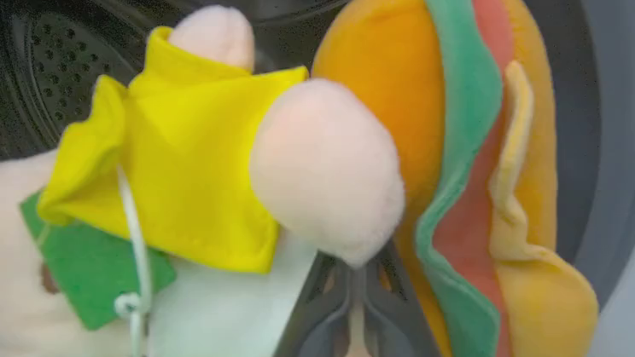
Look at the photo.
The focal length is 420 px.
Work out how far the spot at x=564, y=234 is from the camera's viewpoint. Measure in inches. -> 6.0
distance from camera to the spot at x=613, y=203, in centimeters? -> 13.9
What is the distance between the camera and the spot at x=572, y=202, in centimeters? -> 14.6
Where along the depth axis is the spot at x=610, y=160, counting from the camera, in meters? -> 0.132
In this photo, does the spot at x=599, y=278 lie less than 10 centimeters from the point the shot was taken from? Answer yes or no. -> No.
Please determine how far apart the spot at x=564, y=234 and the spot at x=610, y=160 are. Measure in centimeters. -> 3.6
